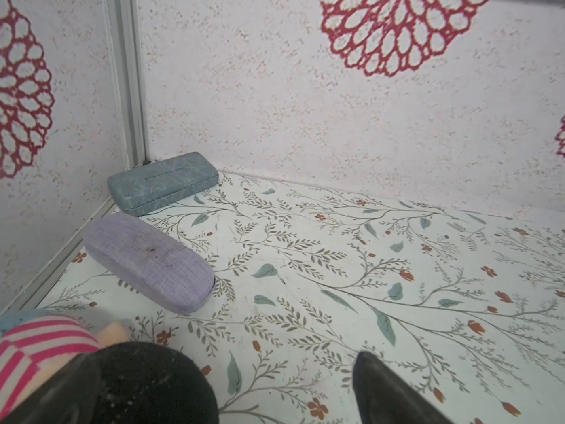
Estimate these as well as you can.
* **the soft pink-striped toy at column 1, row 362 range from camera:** 5in
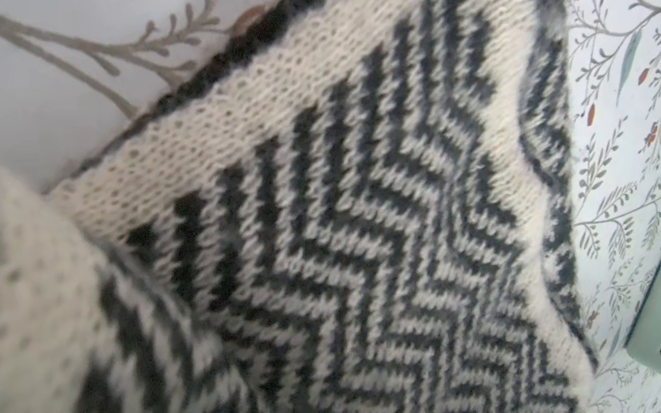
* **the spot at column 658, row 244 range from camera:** 13in
